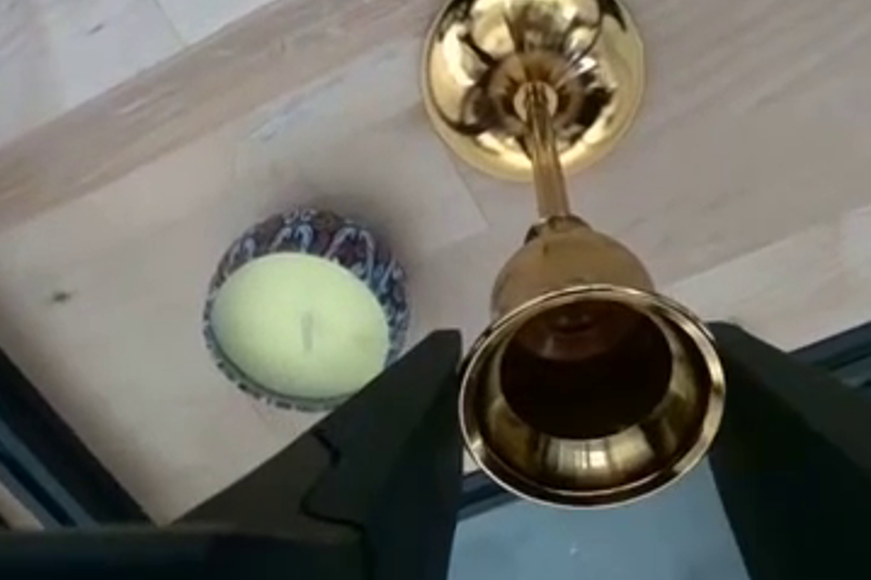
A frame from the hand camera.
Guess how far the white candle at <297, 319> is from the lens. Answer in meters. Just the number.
0.237
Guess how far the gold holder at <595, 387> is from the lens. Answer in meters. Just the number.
0.101
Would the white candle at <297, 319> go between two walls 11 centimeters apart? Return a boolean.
true
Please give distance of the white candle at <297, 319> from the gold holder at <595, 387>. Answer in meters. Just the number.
0.155
